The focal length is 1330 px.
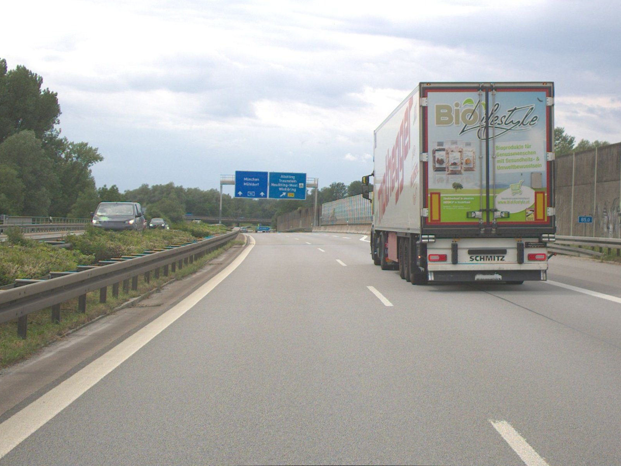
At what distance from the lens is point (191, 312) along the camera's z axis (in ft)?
66.4

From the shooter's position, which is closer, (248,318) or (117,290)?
(248,318)

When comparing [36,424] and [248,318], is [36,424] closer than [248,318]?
Yes

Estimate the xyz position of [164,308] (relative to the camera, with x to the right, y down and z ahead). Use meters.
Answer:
(-2.34, 1.20, 21.39)

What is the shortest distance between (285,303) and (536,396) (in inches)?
463

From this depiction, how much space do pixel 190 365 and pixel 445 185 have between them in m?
14.3

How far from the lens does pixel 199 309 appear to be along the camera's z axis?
21326 millimetres

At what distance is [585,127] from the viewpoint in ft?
79.5

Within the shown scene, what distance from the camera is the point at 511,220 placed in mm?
24471

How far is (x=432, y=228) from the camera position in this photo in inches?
1000

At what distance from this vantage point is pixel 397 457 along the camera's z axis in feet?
27.3

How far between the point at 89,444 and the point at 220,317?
1057cm

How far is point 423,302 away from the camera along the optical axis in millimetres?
22243

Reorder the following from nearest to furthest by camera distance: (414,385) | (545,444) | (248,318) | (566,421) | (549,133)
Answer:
1. (545,444)
2. (566,421)
3. (414,385)
4. (248,318)
5. (549,133)

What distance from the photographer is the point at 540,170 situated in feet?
79.9

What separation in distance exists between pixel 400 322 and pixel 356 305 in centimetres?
351

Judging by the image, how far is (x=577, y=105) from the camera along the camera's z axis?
24.3 m

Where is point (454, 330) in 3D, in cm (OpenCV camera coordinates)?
(185, 125, 1713)

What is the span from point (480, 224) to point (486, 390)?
13.2 meters

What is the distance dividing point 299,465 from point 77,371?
212 inches

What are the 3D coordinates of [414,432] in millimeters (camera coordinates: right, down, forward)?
(720, 1369, 9216)

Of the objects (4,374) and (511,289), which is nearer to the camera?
(4,374)

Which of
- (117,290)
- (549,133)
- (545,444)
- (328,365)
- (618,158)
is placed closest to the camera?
(545,444)
